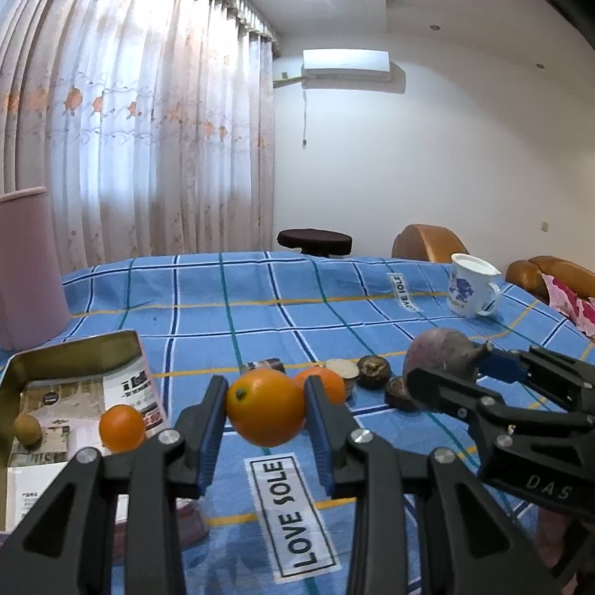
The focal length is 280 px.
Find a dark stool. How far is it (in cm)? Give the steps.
Pixel: (315, 242)
Edge pixels: (277, 238), (351, 246)
Size in pixels = √((351 − 277)² + (246 − 238)²) = 74 px
True size ≈ 58.2 cm
Distance = focal length × true size ÷ size in pixels = 280 × 58.2 ÷ 74 = 220.2 cm
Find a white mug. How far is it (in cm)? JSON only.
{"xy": [475, 294], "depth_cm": 39.0}
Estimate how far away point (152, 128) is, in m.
1.07
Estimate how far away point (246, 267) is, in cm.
45.1
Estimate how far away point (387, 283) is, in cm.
46.3
